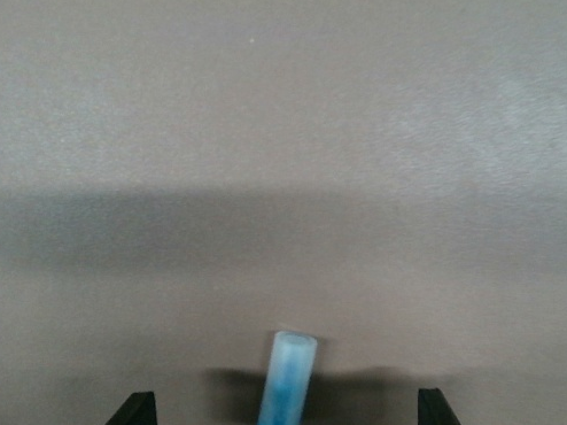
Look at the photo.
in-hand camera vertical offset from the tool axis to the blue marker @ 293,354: Up 1.8 cm.
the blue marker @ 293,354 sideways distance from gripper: Right 0.2 cm.
